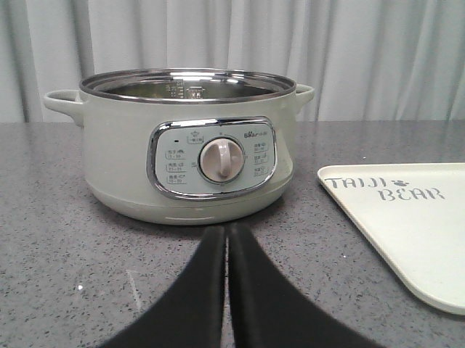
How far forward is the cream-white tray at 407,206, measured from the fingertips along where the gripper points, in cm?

25.4 centimeters

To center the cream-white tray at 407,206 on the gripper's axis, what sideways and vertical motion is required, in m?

Right: 0.210 meters, down: 0.128 meters

